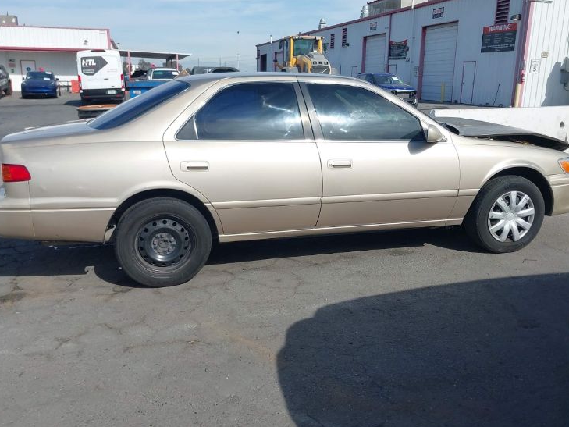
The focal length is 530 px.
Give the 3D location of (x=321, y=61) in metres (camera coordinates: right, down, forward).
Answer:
(1.63, -6.78, 23.71)

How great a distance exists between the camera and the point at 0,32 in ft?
130

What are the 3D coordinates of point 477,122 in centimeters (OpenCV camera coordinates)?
(216, -102, 599)

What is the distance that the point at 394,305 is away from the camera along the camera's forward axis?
13.4 ft

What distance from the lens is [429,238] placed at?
5.67 meters

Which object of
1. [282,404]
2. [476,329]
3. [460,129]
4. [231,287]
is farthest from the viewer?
[460,129]

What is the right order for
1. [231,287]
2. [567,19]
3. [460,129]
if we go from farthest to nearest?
[567,19]
[460,129]
[231,287]

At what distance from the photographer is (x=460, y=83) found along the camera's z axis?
1022 inches

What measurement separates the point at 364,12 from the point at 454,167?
44596mm

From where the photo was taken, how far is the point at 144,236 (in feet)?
14.0

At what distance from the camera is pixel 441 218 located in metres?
4.98

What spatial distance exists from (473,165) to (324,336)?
2288 millimetres

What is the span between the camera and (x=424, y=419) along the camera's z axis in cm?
280

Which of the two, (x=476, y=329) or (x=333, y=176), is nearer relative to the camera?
(x=476, y=329)

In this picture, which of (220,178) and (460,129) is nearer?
(220,178)

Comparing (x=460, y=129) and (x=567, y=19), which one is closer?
(x=460, y=129)

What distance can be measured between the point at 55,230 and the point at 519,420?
11.3 feet

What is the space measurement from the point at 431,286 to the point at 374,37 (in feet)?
109

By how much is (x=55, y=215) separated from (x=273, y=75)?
214cm

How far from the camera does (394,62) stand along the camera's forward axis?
1270 inches

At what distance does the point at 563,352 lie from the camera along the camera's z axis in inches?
135

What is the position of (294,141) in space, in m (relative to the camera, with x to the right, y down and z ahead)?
(0.09, -0.60, 4.46)

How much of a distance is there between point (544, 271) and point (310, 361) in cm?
263
